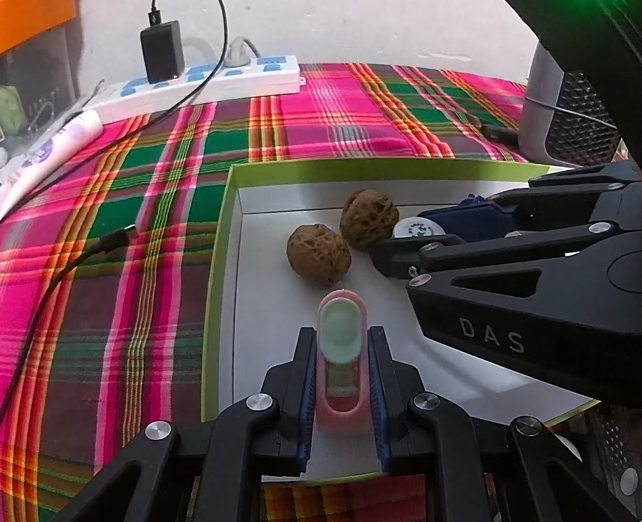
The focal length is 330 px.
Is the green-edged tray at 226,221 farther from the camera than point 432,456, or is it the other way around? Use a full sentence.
Depth comparison of the green-edged tray at 226,221 and point 432,456: the farther is the green-edged tray at 226,221.

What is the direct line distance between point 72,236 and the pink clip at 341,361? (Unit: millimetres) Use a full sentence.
The real-world distance between point 72,236 and the pink clip at 341,361 is approximately 195 mm.

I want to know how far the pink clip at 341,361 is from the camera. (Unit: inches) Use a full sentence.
The pink clip at 341,361 is at a depth of 4.1 in.

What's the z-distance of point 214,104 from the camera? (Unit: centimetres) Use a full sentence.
Point 214,104 sits 30.2 cm from the camera.

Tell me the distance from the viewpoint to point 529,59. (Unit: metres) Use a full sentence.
The range from the camera to point 529,59 is 0.453 m.

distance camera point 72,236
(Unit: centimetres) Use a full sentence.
Relative to the camera, point 72,236 sits at a depth of 17.8 cm.

